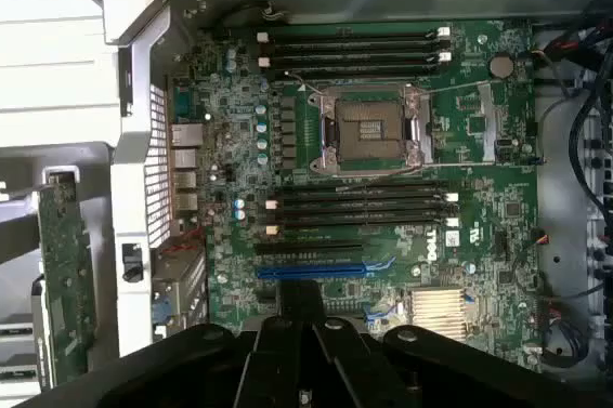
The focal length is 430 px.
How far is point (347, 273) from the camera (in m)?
0.35
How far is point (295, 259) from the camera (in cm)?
36.3
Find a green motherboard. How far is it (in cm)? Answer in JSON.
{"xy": [424, 253], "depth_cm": 36.2}
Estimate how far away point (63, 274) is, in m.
0.32
